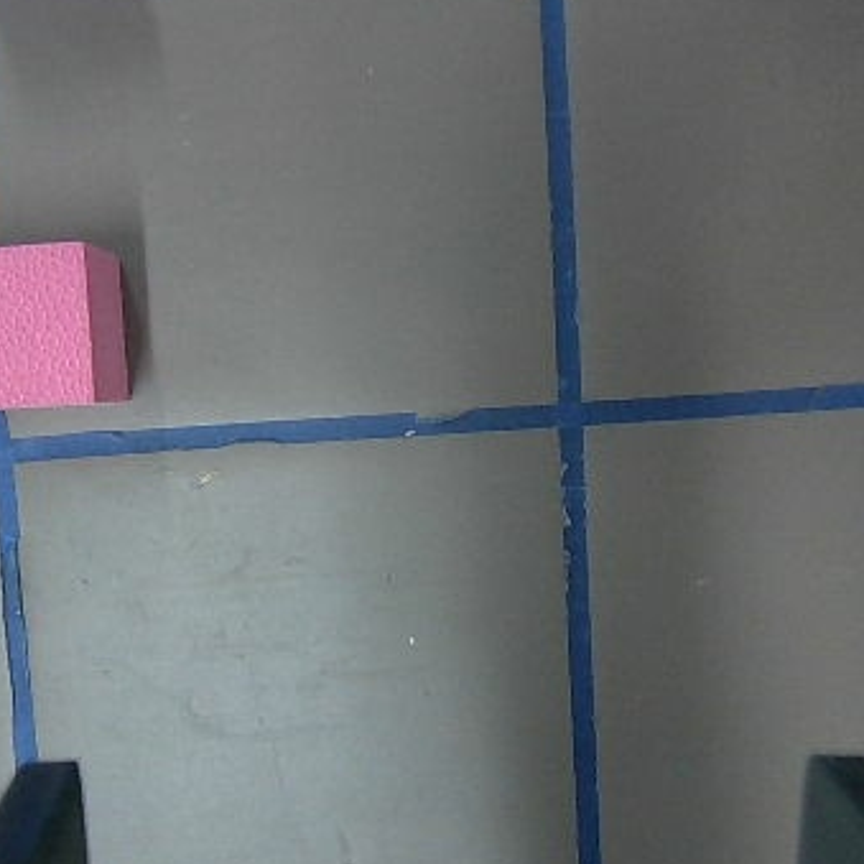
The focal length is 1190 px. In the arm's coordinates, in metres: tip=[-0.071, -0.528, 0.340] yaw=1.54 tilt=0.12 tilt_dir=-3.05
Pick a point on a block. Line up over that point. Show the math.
Block: pixel (26, 332)
Spot straight below the gripper: (416, 511)
Offset right in the picture ≈ -0.141 m
Offset up in the picture ≈ 0.074 m
Picture right, in the arm's axes = (cos(yaw), sin(yaw)) = (cos(1.54), sin(1.54)) = (0.031, 1.000)
Picture up, in the arm's axes = (-sin(yaw), cos(yaw)) = (-1.000, 0.031)
Move = offset right × picture right + offset up × picture up = -0.141 × (0.031, 1.000) + 0.074 × (-1.000, 0.031) = (-0.078, -0.139) m
Target = tip + move = (-0.071, -0.528) + (-0.078, -0.139) = (-0.149, -0.667) m
Distance to move = √((-0.078)² + (-0.139)²) = 0.159 m
Lined up already (within 0.02 m)? 0.159 ≥ 0.02, so no
